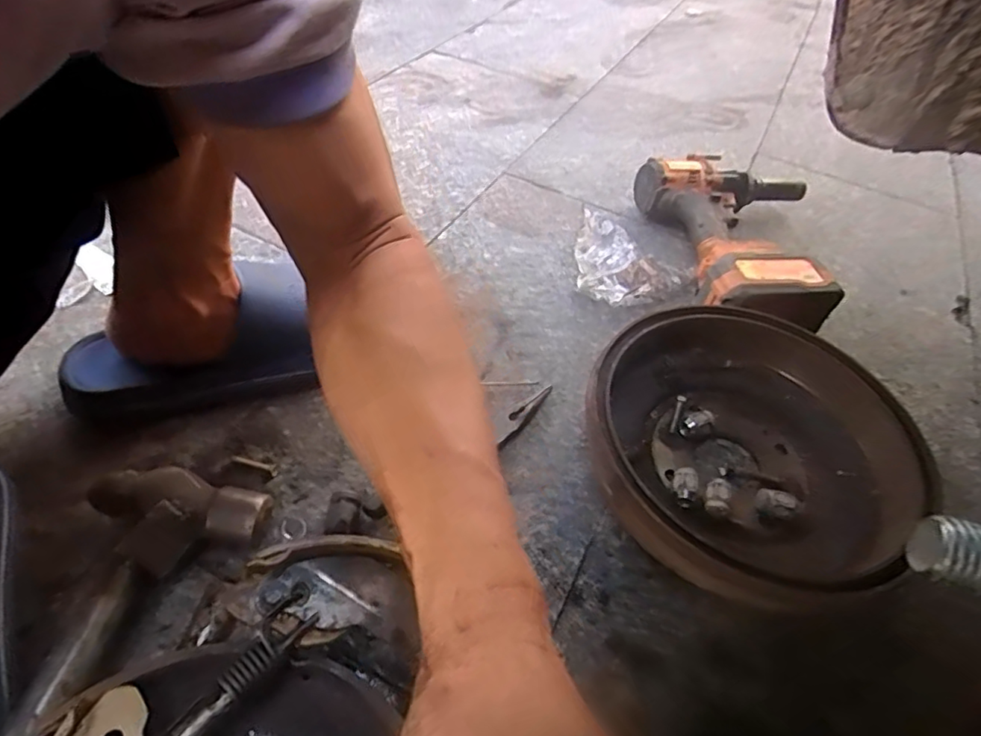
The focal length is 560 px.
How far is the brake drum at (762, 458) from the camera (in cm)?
48.1
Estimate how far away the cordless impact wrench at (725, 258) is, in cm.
66.4
